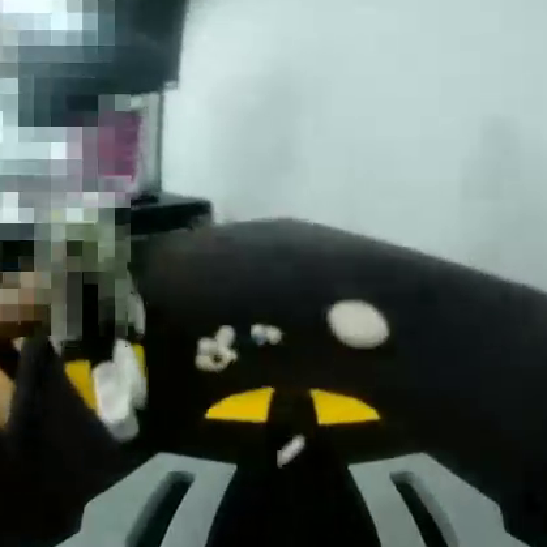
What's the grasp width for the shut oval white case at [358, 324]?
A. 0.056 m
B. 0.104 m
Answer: A. 0.056 m
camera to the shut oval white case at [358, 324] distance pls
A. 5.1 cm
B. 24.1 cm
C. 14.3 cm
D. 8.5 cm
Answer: B. 24.1 cm
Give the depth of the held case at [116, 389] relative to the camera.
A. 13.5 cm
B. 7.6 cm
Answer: A. 13.5 cm
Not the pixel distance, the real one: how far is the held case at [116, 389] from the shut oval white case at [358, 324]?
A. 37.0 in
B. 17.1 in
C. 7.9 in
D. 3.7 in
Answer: C. 7.9 in
